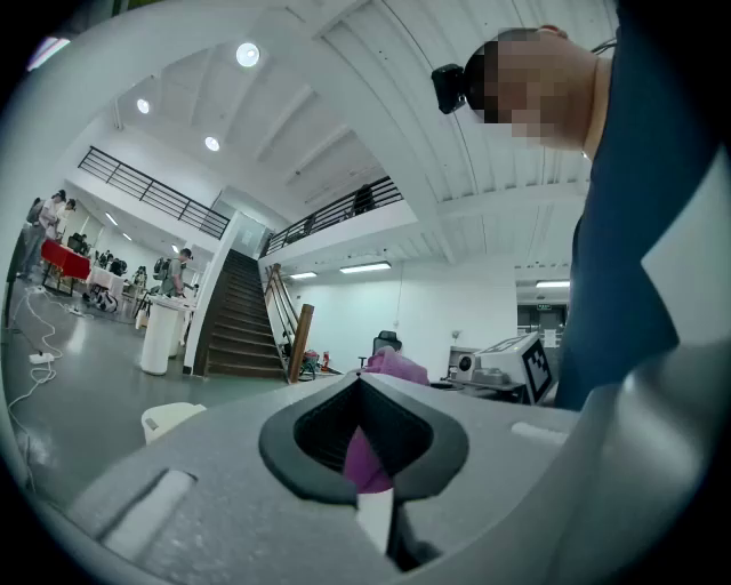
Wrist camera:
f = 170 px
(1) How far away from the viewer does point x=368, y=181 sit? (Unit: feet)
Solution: 17.4
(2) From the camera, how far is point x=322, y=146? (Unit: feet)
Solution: 14.2
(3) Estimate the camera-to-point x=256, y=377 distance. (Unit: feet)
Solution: 6.9
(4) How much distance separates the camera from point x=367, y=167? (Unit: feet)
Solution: 16.1
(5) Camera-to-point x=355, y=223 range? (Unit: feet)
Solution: 8.7
